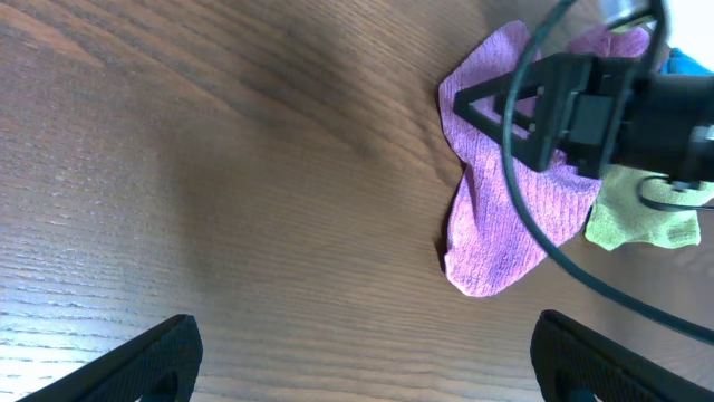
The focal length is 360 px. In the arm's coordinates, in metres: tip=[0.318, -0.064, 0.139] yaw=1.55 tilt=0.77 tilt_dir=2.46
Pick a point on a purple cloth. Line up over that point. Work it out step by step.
Purple cloth: pixel (494, 252)
Going straight down, the gripper lands at: (233, 280)
Gap right in the image ≈ 0.216 m
Gap up in the image ≈ 0.017 m
Image right, in the arm's axes = (cos(yaw), sin(yaw)) = (cos(1.55), sin(1.55)) = (0.021, 1.000)
Image up, in the arm's axes = (-sin(yaw), cos(yaw)) = (-1.000, 0.021)
Move = gap right × image right + gap up × image up = 0.216 × (0.021, 1.000) + 0.017 × (-1.000, 0.021) = (-0.012, 0.216) m
New position = tip + move = (0.318, -0.064) + (-0.012, 0.216) = (0.306, 0.152) m
Distance to move = √((-0.012)² + 0.216²) = 0.216 m
Lined up already (within 0.02 m)? 0.216 ≥ 0.02, so no
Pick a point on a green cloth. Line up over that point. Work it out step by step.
Green cloth: pixel (626, 222)
Going straight down, the gripper lands at: (233, 280)
Gap right in the image ≈ 0.426 m
Gap up in the image ≈ 0.052 m
Image right, in the arm's axes = (cos(yaw), sin(yaw)) = (cos(1.55), sin(1.55)) = (0.021, 1.000)
Image up, in the arm's axes = (-sin(yaw), cos(yaw)) = (-1.000, 0.021)
Move = gap right × image right + gap up × image up = 0.426 × (0.021, 1.000) + 0.052 × (-1.000, 0.021) = (-0.043, 0.427) m
New position = tip + move = (0.318, -0.064) + (-0.043, 0.427) = (0.275, 0.363) m
Distance to move = √((-0.043)² + 0.427²) = 0.429 m
Lined up already (within 0.02 m)? 0.429 ≥ 0.02, so no
